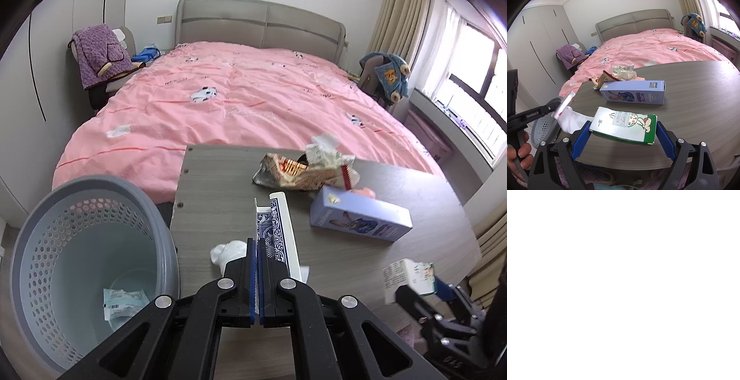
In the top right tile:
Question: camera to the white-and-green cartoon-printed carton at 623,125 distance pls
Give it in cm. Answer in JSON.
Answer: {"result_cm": 10.0}

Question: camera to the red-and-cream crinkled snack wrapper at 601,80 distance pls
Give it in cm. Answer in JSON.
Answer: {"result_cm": 23.6}

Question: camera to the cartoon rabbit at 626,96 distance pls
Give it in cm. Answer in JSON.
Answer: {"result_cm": 20.1}

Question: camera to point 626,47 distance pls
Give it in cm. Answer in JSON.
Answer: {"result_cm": 86.3}

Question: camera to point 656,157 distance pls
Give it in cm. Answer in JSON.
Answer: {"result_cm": 11.7}

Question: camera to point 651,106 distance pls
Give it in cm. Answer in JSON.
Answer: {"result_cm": 19.0}

